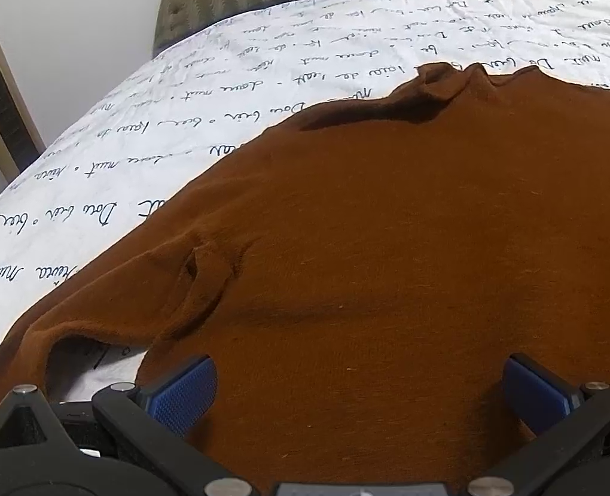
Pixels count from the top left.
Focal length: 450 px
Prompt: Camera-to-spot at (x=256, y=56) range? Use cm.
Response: 54.4 cm

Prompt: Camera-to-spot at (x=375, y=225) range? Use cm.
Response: 24.9 cm

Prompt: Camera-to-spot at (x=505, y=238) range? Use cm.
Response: 21.9 cm

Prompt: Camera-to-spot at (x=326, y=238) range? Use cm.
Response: 25.0 cm

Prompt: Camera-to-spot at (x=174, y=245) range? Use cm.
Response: 26.0 cm

